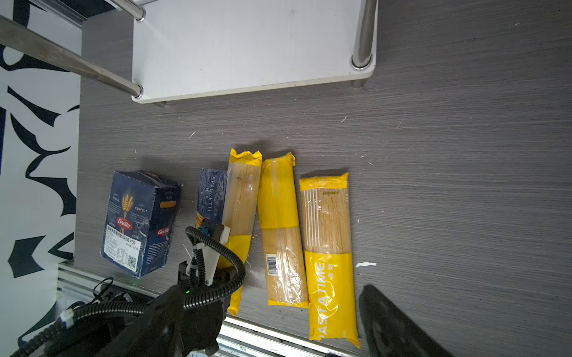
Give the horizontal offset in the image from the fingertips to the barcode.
1.0 centimeters left.
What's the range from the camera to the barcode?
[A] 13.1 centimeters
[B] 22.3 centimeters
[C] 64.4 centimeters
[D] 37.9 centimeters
[D]
